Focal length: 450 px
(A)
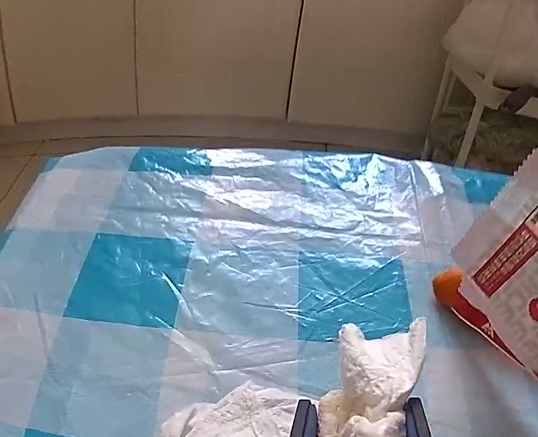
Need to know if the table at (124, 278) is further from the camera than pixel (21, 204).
no
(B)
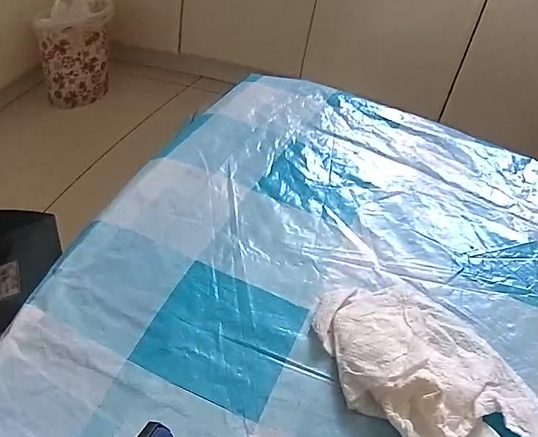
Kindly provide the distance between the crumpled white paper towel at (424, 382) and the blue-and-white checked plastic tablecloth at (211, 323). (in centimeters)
about 8.6 centimetres
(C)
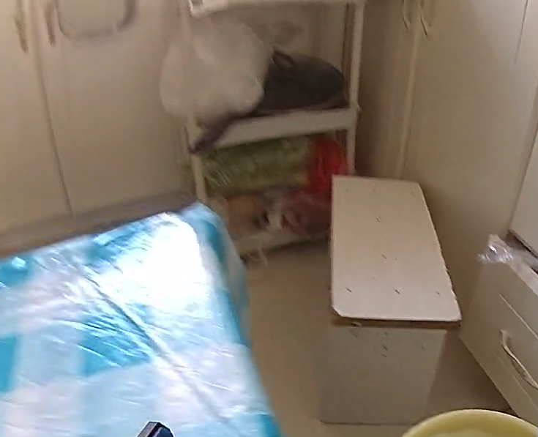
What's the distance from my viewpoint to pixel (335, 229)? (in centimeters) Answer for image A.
about 25.2 centimetres
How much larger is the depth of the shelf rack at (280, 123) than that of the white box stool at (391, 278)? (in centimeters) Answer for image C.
about 30.6 centimetres
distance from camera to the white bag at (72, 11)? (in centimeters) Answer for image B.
about 97.2 centimetres
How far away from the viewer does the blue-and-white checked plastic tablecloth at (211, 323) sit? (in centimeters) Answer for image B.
about 17.9 centimetres
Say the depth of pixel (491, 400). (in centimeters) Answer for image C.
about 68.4 centimetres
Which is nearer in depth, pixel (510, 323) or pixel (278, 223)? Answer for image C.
pixel (510, 323)
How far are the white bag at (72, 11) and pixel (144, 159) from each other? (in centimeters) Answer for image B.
about 45.2 centimetres
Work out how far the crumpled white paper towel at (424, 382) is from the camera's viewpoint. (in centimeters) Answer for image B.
about 14.8 centimetres
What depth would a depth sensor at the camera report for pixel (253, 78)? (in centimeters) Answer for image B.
about 34.4 centimetres
